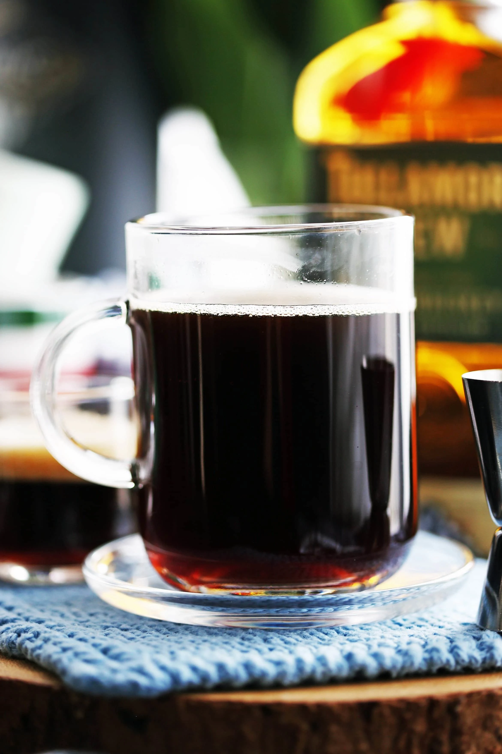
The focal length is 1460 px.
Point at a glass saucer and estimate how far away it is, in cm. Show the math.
Location: (317, 610)
Endpoints: (95, 592), (456, 589)
Size in the image = sqrt((456 - 95)**2 + (592 - 589)**2) = 361 px
True size ~ 9.9 cm
Distance = focal length * true size / size in the image = 1460 * 9.9 / 361 = 40.0 cm
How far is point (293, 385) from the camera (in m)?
0.391
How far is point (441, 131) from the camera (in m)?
0.519
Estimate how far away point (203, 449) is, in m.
0.398
